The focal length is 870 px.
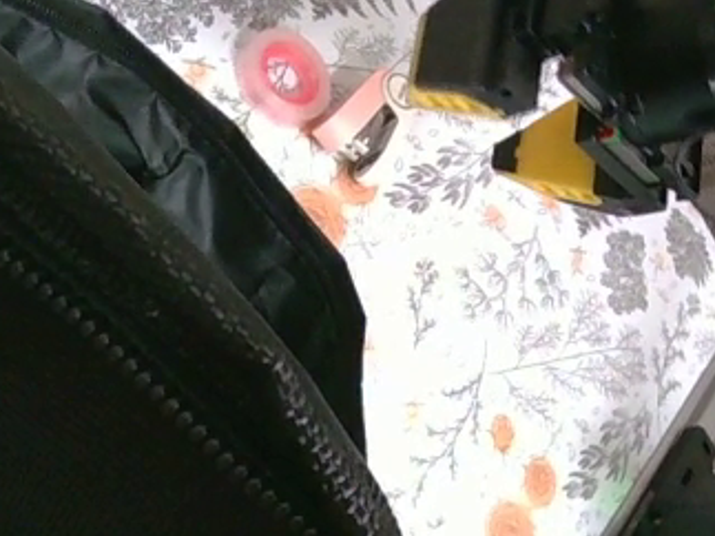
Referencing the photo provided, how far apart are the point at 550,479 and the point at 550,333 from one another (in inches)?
3.57

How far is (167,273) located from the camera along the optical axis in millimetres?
69

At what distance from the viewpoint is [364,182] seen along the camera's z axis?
1.549ft

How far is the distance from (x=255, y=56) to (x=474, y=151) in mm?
157

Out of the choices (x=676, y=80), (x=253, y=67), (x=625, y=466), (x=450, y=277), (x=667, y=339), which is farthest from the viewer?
(x=667, y=339)

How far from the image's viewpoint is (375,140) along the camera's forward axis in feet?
1.531

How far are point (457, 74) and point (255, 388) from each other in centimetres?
27.0

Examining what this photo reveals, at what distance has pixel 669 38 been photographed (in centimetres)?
30.2

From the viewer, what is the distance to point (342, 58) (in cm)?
48.7

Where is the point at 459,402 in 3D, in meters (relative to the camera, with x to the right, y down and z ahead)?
(0.056, 0.074, 0.471)

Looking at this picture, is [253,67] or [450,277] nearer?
[253,67]

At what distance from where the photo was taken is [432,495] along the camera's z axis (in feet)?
1.450

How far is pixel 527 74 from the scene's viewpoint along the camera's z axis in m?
0.323

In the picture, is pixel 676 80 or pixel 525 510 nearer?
pixel 676 80

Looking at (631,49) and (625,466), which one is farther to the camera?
(625,466)

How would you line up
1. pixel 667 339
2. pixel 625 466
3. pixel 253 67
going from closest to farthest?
pixel 253 67, pixel 625 466, pixel 667 339

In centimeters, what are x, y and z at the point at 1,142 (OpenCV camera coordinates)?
(-2.8, -1.0, 6.8)

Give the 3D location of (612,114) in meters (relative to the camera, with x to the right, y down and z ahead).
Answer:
(0.094, -0.056, 0.316)

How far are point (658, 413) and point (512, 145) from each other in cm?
26.2

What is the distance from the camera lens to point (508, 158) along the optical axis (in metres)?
0.420

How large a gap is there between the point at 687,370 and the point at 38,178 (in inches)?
24.16

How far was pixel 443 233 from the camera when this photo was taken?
499mm

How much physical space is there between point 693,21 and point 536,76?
59 millimetres
